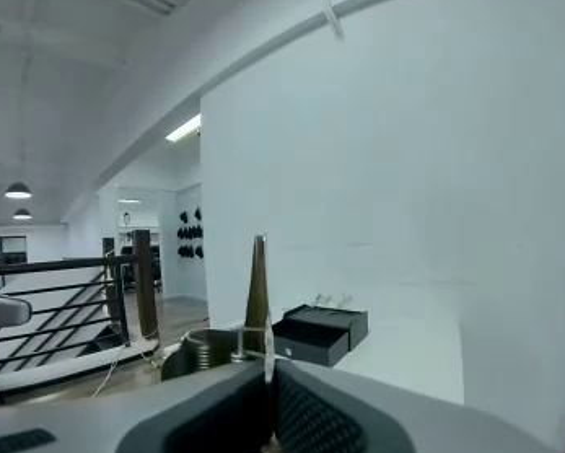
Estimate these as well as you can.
* **dist the surface at (x=93, y=157) to the surface at (x=178, y=87):** 267.9 centimeters.
* **which farther the surface at (x=214, y=15) vs the surface at (x=93, y=157):** The surface at (x=93, y=157).
* **direct distance the surface at (x=464, y=338)–the surface at (x=388, y=349):** 35.1 centimeters.
* **further back: the surface at (x=464, y=338) or the surface at (x=401, y=46):** The surface at (x=401, y=46).
